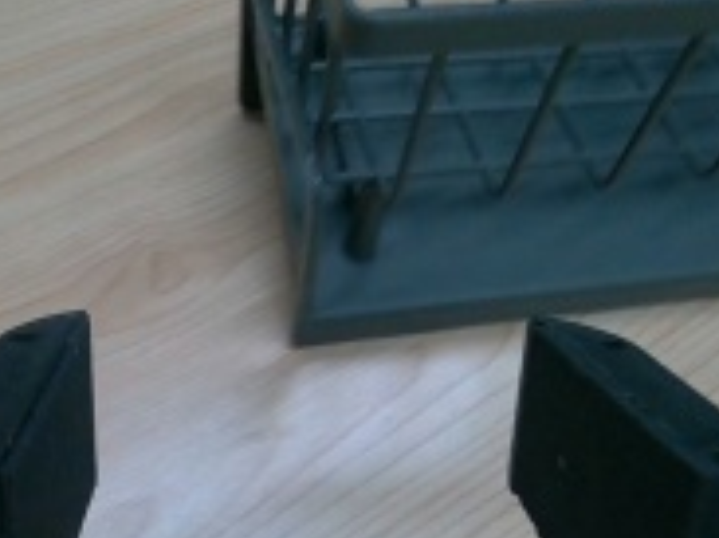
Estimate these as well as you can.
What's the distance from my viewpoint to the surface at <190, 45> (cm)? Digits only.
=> 29.7
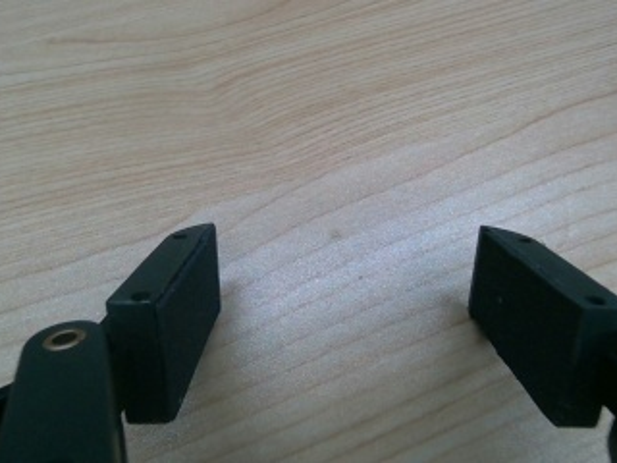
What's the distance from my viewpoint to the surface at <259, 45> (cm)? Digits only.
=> 15.9
